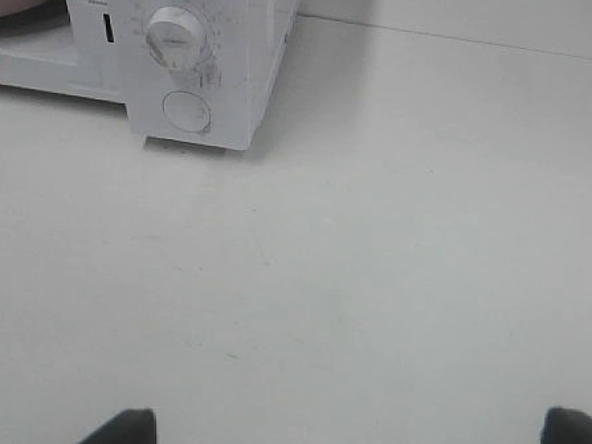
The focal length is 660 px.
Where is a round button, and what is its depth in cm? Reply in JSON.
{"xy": [175, 35], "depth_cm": 42.9}
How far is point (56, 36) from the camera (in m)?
0.507
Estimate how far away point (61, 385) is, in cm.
38.7
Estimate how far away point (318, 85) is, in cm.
60.9
